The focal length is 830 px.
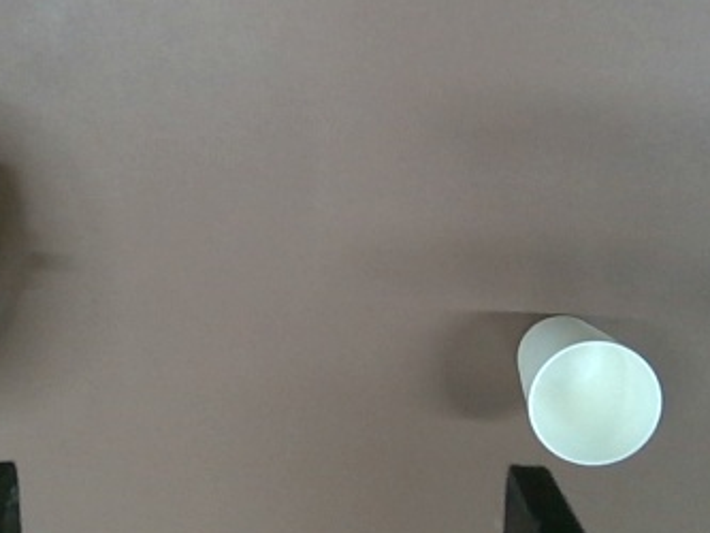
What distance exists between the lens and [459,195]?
0.55 meters

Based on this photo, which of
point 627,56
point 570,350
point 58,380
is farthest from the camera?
point 58,380

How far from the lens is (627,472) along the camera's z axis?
597 mm

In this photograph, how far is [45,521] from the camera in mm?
603

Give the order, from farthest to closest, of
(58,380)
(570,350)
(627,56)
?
(58,380) > (627,56) > (570,350)

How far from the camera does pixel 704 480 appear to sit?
0.60 metres

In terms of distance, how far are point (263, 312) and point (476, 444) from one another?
175 mm

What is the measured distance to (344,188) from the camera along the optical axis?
1.792 feet

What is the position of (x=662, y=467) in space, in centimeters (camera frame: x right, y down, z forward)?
(21.2, 13.9, 59.7)

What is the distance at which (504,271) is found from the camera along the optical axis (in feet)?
1.84

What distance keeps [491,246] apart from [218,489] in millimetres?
258

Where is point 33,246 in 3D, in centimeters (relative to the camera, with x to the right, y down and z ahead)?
(-22.0, -1.4, 55.4)

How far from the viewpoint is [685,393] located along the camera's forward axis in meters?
0.58

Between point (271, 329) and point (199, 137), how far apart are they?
13.9 centimetres

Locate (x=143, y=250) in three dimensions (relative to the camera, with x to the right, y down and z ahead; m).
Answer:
(-0.143, -0.011, 0.555)

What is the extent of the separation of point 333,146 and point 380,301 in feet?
0.36

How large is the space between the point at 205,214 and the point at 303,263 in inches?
2.90

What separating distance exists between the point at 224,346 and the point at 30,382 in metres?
0.14

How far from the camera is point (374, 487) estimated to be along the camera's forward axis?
0.60 metres

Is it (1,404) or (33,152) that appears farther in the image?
(1,404)

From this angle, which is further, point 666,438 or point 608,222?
point 666,438

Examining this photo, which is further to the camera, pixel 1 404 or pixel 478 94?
pixel 1 404

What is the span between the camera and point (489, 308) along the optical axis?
56.7 centimetres
